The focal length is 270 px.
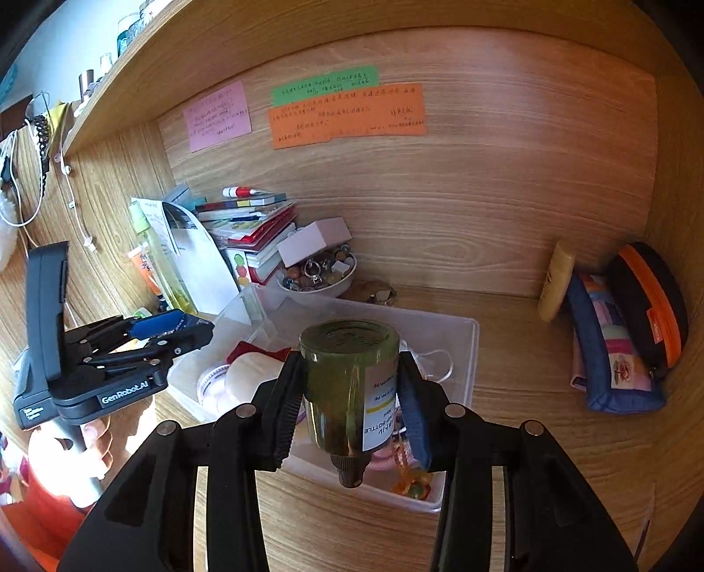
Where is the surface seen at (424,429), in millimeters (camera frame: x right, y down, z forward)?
(23, 41, 72)

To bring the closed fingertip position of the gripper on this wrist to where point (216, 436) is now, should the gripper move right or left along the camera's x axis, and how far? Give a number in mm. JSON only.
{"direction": "left", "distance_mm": 38}

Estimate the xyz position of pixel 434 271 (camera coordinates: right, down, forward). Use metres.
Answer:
(0.119, -0.029, 0.365)

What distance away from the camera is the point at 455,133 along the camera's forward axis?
0.25m

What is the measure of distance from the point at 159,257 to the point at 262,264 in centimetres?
16.8

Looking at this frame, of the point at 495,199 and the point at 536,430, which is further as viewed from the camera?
the point at 495,199

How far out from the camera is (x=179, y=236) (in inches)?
12.79

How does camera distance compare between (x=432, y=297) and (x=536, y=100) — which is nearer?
(x=536, y=100)

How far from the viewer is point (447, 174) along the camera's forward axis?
0.28 meters

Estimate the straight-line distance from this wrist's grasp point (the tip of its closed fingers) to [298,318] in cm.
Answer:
19.9

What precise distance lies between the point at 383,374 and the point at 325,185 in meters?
0.31

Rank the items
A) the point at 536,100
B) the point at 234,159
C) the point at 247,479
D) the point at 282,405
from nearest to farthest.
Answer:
the point at 247,479 → the point at 282,405 → the point at 536,100 → the point at 234,159

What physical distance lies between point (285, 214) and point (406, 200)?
16.2cm

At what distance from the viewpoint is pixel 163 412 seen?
26.0cm

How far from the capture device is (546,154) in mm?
214

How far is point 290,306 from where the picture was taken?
0.31 metres

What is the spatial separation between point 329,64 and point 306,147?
11.8 centimetres

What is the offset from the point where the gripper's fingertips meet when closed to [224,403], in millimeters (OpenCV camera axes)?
(-108, 60, 76)

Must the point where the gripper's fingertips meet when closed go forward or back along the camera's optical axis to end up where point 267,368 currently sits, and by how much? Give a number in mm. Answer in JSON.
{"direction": "forward", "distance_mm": 63}

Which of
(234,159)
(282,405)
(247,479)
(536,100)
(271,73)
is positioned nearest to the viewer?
(247,479)

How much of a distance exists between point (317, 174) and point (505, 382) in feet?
1.12

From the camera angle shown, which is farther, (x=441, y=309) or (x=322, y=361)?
(x=441, y=309)

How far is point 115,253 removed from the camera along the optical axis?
0.34m

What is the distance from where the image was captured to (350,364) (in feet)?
0.30

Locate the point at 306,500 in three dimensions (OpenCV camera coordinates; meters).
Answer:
(-0.035, 0.176, 0.179)

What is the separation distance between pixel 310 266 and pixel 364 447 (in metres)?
0.27

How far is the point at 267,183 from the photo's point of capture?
375mm
